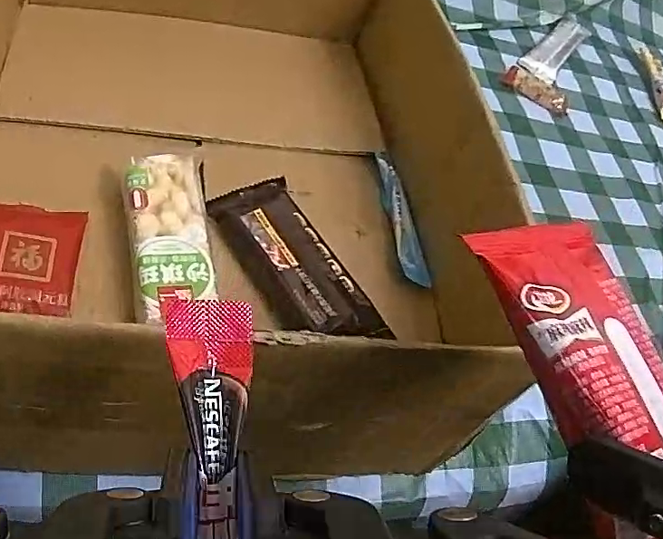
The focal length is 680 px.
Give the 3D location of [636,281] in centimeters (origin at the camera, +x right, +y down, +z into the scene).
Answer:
(24.8, 0.7, 50.6)

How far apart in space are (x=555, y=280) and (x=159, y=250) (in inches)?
7.74

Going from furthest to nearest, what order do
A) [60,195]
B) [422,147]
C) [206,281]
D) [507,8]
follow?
[507,8]
[422,147]
[60,195]
[206,281]

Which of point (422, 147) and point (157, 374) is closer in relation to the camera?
point (157, 374)

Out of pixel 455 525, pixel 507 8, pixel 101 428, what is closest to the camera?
pixel 455 525

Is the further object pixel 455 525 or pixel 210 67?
pixel 210 67

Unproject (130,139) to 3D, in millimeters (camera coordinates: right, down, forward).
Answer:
(-122, -82, 397)

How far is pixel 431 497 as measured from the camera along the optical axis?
36.4 centimetres

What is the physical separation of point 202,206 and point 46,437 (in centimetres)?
14.6

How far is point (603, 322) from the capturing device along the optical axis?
195 millimetres

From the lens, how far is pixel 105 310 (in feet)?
1.066

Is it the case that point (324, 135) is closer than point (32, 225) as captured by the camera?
No

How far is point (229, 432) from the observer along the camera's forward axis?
0.463 ft

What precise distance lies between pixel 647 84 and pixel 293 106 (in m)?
0.485

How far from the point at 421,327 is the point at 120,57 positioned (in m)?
0.269

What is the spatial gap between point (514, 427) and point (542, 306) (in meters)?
0.230

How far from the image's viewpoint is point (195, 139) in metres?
0.414

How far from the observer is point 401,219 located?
41.9 cm

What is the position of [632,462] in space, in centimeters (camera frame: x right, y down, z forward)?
(7.6, 4.6, 14.9)

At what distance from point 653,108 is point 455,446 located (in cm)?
53.6

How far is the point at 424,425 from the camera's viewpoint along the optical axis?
12.11 inches

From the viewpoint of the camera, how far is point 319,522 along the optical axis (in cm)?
9.7

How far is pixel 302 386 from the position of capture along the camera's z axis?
258mm
